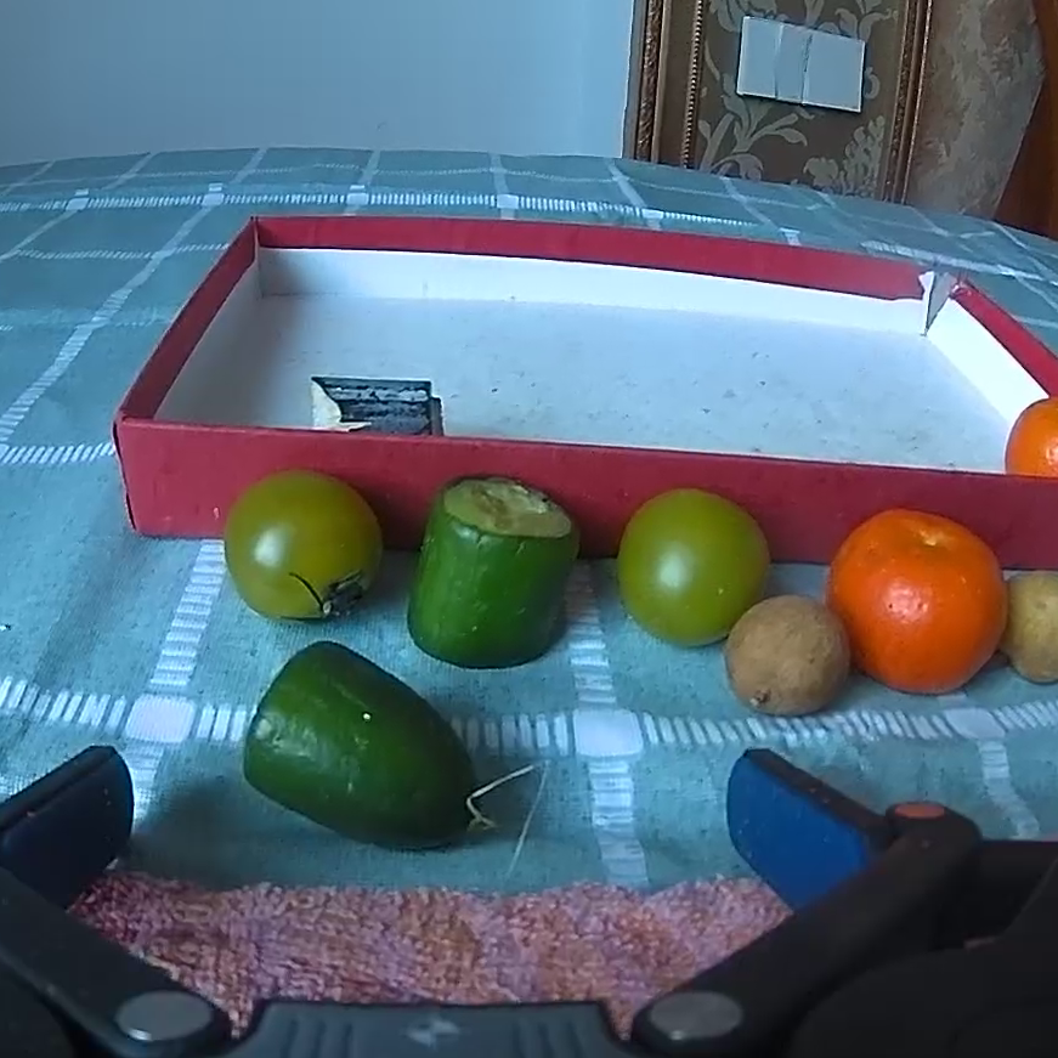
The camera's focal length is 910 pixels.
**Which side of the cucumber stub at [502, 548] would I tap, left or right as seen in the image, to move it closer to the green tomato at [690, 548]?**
Left

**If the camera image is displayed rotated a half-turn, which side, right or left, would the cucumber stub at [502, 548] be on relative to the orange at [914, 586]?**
Right

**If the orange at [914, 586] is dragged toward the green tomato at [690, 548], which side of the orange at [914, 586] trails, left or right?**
Right

